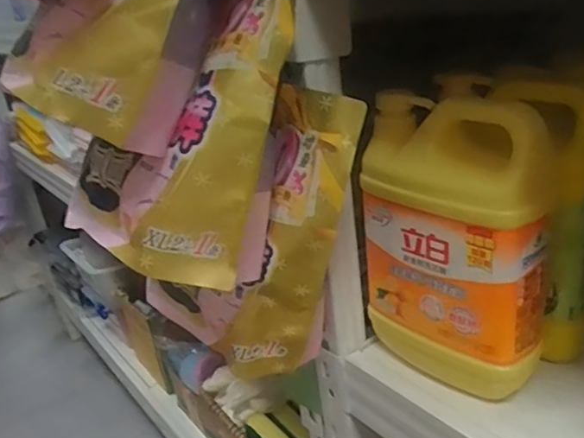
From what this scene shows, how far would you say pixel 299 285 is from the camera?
0.444m

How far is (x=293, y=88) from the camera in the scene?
0.424 metres

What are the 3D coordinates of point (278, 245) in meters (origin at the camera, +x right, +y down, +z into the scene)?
(-0.009, 0.019, 0.430)

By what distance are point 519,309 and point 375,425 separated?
0.189 m

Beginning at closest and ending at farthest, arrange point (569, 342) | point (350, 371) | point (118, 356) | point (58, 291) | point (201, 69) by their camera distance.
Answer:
point (201, 69) → point (569, 342) → point (350, 371) → point (118, 356) → point (58, 291)

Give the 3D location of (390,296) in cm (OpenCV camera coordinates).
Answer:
(8.1, 6.4, 47.9)

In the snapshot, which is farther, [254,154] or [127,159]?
[127,159]

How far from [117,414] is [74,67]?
1331 mm

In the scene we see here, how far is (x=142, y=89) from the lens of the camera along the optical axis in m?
0.362

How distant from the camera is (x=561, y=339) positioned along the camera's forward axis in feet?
1.500

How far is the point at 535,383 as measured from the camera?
1.468ft

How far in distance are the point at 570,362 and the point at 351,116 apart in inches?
10.55

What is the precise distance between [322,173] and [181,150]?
95 millimetres

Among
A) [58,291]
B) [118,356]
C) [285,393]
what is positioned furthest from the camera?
[58,291]

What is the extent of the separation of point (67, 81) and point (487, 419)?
0.366 m

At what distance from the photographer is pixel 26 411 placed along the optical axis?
153.5cm

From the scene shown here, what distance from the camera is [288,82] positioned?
42.6 cm

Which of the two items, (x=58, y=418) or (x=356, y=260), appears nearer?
(x=356, y=260)

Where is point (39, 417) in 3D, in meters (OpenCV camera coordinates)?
(-0.626, 0.494, 1.523)

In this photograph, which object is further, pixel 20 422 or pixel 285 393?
pixel 20 422

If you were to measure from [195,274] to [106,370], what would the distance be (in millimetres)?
1364

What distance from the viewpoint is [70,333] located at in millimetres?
1801

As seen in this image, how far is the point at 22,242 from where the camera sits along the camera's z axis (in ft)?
5.460
